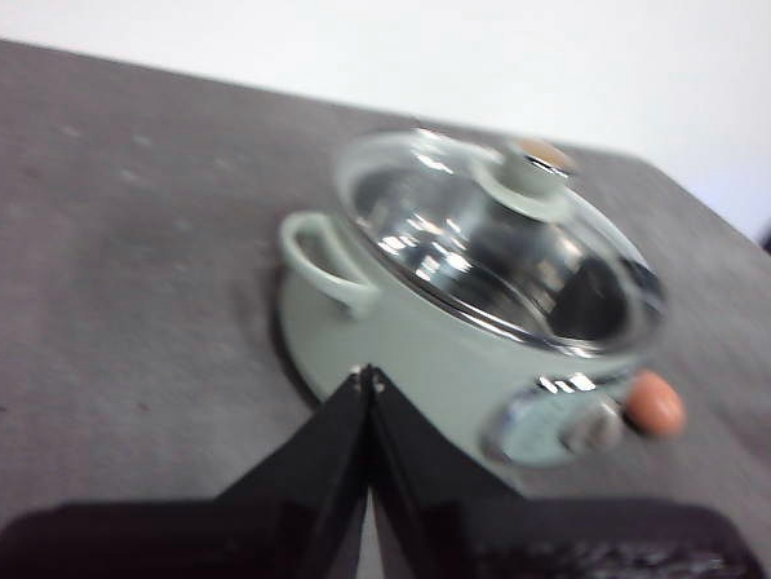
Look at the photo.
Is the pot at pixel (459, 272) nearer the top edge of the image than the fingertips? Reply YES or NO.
YES
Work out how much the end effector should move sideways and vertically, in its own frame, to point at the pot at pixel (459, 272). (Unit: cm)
7.9cm right, 10.8cm down
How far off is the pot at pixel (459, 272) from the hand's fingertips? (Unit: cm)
approx. 38.3cm
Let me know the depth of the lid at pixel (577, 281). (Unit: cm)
approx. 46.8cm
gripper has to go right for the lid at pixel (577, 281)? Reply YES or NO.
YES
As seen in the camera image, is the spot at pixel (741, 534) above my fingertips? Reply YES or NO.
NO
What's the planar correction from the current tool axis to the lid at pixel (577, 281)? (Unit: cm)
16.8cm right, 10.1cm down
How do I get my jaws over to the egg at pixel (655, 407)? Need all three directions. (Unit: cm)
23.5cm right, 20.3cm down, 29.7cm forward
